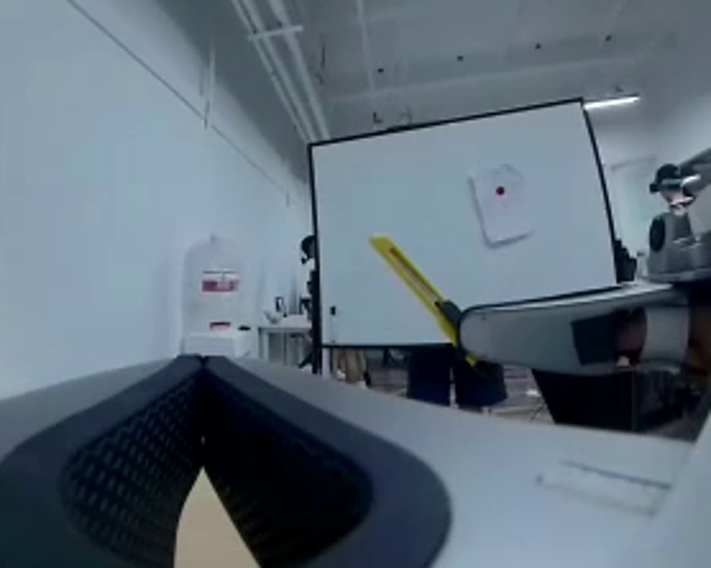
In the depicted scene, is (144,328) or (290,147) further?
(290,147)

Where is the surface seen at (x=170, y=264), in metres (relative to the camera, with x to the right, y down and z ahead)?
(-0.809, -0.060, 1.603)

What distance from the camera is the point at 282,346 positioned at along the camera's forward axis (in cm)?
335.9

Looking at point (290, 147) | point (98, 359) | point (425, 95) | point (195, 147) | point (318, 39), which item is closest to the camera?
point (98, 359)

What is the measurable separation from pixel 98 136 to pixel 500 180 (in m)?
1.465

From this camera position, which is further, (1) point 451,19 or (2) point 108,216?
(1) point 451,19

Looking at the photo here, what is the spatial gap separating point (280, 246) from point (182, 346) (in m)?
1.937

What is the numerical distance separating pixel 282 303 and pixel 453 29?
3.192 meters

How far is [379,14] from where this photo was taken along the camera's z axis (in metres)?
3.129

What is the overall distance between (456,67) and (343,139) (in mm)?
3543

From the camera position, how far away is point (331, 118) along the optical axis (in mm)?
4879

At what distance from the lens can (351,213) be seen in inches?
60.71

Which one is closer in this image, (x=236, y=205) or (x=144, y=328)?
(x=144, y=328)

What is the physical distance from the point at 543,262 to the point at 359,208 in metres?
0.693

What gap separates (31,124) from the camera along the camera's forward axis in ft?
2.424

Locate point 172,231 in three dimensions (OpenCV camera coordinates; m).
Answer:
(-0.815, -0.217, 1.619)

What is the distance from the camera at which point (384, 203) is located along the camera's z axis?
59.99 inches

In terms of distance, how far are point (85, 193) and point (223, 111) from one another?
4.828ft

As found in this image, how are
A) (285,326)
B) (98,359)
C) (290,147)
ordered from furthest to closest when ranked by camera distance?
1. (290,147)
2. (285,326)
3. (98,359)

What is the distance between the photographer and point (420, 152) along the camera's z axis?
4.919ft

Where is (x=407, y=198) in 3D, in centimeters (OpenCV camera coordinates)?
(20.5, -31.4, 151.2)

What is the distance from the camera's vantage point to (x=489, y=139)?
1.464 metres

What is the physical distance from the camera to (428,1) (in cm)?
306.3
